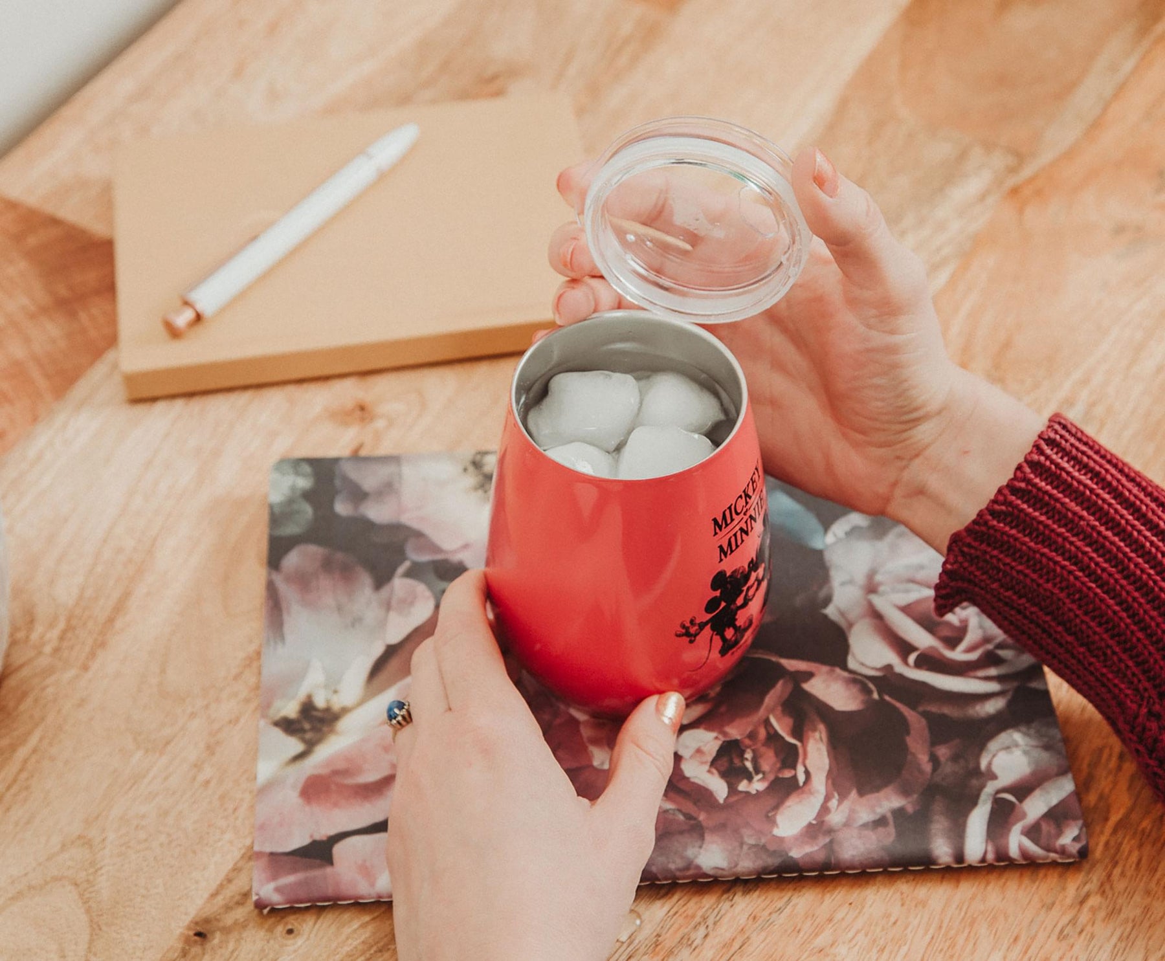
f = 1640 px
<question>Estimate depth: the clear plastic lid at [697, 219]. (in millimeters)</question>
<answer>567 mm</answer>
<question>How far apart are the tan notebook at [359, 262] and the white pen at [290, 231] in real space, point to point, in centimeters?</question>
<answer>3.1 cm</answer>
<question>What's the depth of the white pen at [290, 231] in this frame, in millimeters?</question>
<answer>675 mm</answer>
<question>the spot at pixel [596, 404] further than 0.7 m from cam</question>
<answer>no</answer>
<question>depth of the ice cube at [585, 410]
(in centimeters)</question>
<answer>51.9 cm</answer>
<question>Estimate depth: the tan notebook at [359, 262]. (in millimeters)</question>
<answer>679 mm</answer>
